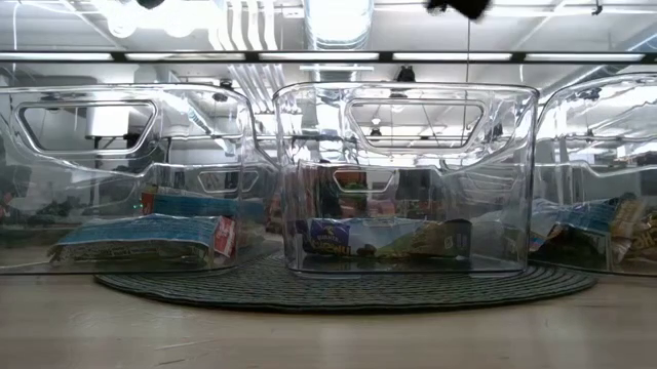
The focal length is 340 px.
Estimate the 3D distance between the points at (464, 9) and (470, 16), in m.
0.01
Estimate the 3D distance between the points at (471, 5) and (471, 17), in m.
0.01
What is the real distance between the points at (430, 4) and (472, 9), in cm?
10.7
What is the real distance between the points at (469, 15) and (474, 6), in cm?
1.2
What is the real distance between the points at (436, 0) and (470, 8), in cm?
10.2
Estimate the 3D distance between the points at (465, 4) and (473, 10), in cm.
1.2
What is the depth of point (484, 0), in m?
0.36
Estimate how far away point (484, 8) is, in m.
0.37
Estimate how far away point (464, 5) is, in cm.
38.7
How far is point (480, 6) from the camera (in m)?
0.37
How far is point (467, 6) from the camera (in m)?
0.39
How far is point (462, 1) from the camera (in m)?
0.39
